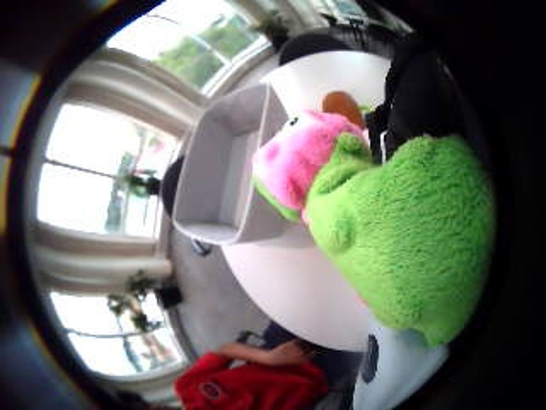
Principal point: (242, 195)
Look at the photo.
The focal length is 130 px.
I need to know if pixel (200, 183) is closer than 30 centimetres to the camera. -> Nope
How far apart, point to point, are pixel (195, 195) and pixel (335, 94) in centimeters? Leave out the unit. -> 43.5
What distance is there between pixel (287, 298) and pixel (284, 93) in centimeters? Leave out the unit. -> 64.3
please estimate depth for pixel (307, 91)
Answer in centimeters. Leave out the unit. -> 33.6
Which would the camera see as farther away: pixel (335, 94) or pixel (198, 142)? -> pixel (198, 142)
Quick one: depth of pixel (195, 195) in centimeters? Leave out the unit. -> 34.9
